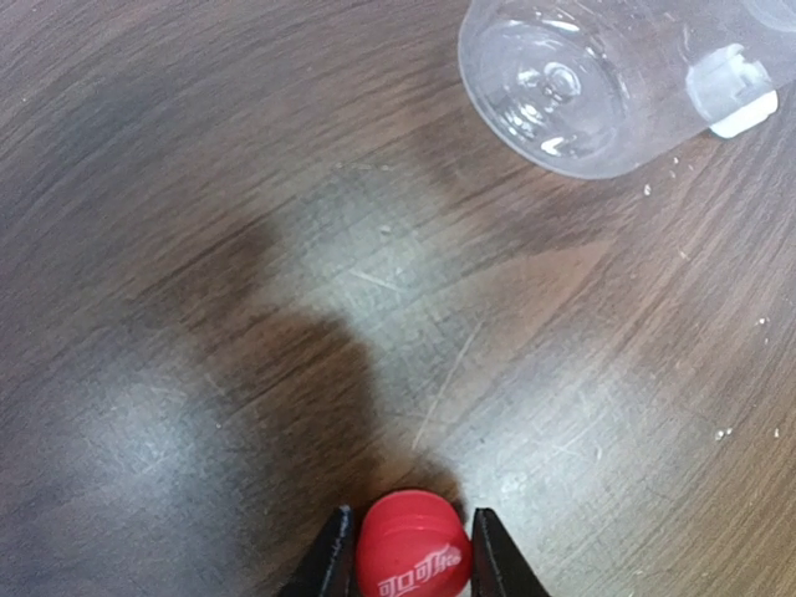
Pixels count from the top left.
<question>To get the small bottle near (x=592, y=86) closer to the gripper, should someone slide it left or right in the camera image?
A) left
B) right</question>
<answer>A</answer>
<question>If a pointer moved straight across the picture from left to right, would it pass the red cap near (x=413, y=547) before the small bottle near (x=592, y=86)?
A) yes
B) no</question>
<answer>A</answer>
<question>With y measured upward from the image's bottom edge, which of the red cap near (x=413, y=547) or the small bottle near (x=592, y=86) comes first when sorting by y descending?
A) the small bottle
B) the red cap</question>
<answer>A</answer>
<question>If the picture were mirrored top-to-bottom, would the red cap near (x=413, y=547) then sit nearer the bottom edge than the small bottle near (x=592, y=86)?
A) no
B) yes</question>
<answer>A</answer>
